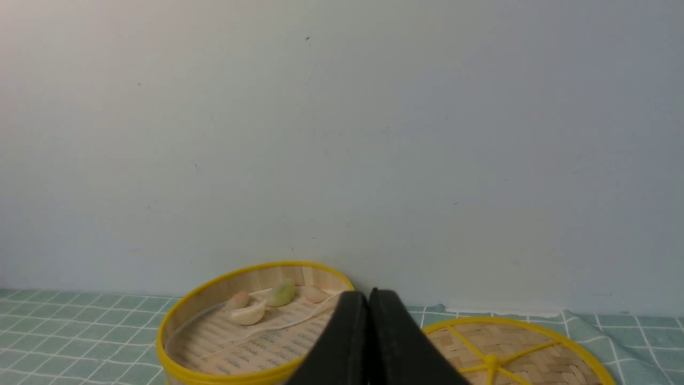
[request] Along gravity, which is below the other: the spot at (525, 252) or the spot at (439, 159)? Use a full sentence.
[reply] Of the spot at (525, 252) and the spot at (439, 159), the spot at (525, 252) is lower.
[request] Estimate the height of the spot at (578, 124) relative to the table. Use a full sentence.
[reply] Measured up from the table, the spot at (578, 124) is at 26.1 centimeters.
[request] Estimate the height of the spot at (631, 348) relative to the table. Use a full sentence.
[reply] Relative to the table, the height of the spot at (631, 348) is 0.0 centimeters.
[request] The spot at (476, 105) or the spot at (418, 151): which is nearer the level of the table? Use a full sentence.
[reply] Of the spot at (476, 105) and the spot at (418, 151), the spot at (418, 151) is lower.
